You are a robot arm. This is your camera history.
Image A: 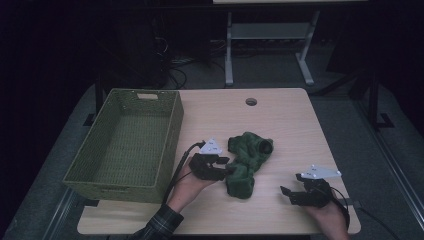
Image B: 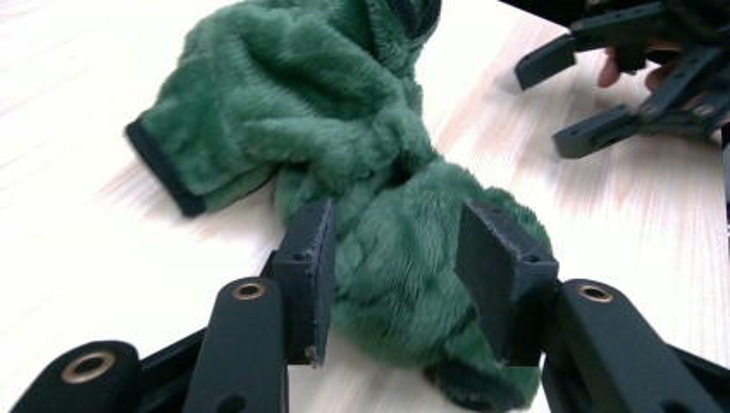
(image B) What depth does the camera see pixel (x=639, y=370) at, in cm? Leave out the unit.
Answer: 5.0
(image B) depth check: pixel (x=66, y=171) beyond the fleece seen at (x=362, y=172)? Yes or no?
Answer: Yes.
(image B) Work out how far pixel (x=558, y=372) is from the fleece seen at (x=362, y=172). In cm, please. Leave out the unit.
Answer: 11.0
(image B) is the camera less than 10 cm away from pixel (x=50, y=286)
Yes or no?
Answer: No.
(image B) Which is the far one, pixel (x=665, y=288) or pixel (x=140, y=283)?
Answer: pixel (x=665, y=288)
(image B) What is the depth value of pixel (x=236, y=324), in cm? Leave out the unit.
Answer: 6.2
